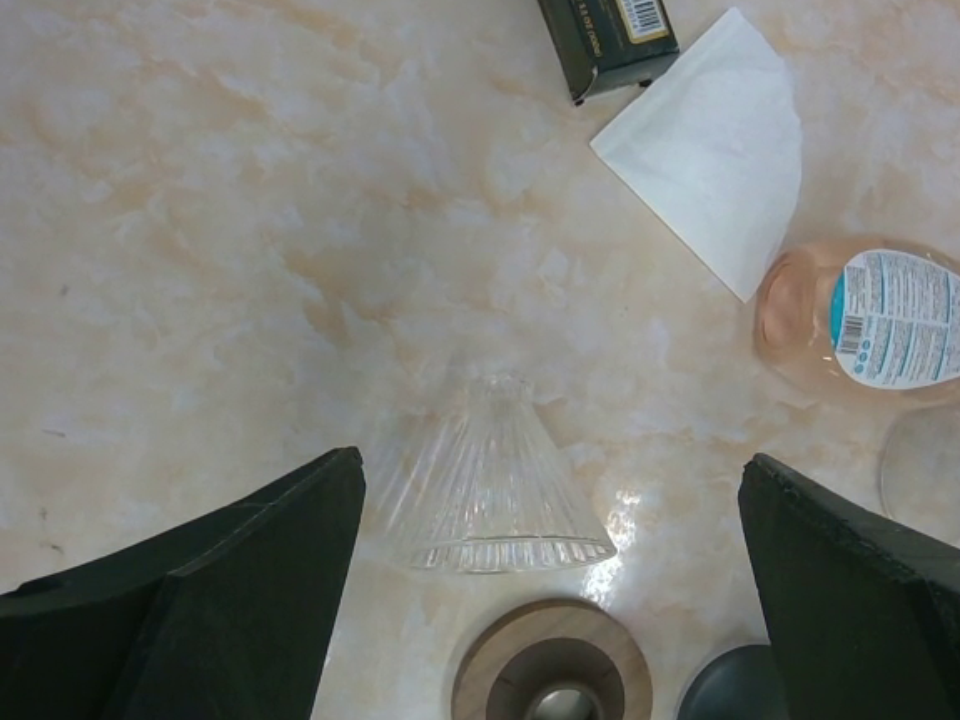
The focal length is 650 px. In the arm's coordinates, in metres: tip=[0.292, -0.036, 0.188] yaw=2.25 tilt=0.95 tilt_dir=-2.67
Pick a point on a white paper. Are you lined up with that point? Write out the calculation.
White paper: pixel (707, 144)
Spot straight below the gripper: (452, 445)
Error right in the picture: about 0.131 m
Error up in the picture: about 0.156 m
Picture right, in the arm's axes = (cos(yaw), sin(yaw)) = (cos(2.25), sin(2.25)) = (-0.628, 0.778)
Picture up, in the arm's axes = (-sin(yaw), cos(yaw)) = (-0.778, -0.628)
Move = error right * picture right + error up * picture up = 0.131 * (-0.628, 0.778) + 0.156 * (-0.778, -0.628) = (-0.204, 0.004) m
Goal = tip + move = (0.292, -0.036) + (-0.204, 0.004) = (0.088, -0.032) m
Distance to move = sqrt((-0.204)^2 + 0.004^2) = 0.204 m
Lined up (within 0.02 m)? 0.204 >= 0.02, so no
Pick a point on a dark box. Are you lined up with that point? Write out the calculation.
Dark box: pixel (613, 39)
Spot straight below the gripper: (452, 445)
Error right in the picture: about 0.066 m
Error up in the picture: about 0.185 m
Picture right, in the arm's axes = (cos(yaw), sin(yaw)) = (cos(2.25), sin(2.25)) = (-0.628, 0.778)
Picture up, in the arm's axes = (-sin(yaw), cos(yaw)) = (-0.778, -0.628)
Move = error right * picture right + error up * picture up = 0.066 * (-0.628, 0.778) + 0.185 * (-0.778, -0.628) = (-0.185, -0.065) m
Goal = tip + move = (0.292, -0.036) + (-0.185, -0.065) = (0.107, -0.101) m
Distance to move = sqrt((-0.185)^2 + (-0.065)^2) = 0.196 m
Lined up (within 0.02 m)? 0.196 >= 0.02, so no
